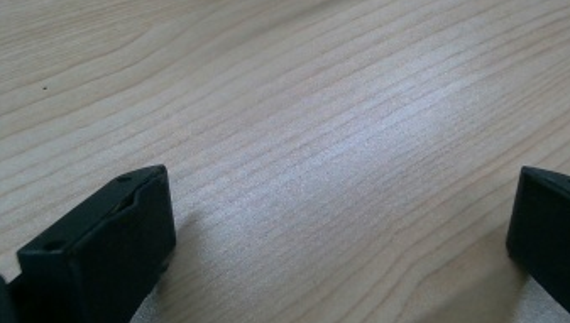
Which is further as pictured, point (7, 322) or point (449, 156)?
point (449, 156)

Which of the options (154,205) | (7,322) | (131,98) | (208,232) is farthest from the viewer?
(131,98)

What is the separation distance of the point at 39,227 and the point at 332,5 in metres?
0.12

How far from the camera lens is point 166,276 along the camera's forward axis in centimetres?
9.6

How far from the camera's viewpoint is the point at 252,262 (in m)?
0.10

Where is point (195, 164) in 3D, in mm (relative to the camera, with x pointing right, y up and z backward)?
(-26, -1, -110)

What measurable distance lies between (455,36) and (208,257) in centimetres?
11.3

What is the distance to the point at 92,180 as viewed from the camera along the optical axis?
110mm

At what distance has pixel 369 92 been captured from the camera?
120 mm

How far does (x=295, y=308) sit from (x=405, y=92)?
7.5 centimetres

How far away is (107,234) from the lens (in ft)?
0.22

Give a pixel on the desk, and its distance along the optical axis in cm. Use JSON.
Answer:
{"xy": [325, 85], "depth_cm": 12.1}

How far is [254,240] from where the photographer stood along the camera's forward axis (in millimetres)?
99

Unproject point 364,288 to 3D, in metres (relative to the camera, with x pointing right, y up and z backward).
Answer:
(0.020, -0.032, -0.092)

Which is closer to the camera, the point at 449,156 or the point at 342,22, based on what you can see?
the point at 449,156

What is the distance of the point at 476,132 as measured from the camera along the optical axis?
111 millimetres

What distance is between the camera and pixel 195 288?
0.09 metres

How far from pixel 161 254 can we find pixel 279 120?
5.3 centimetres
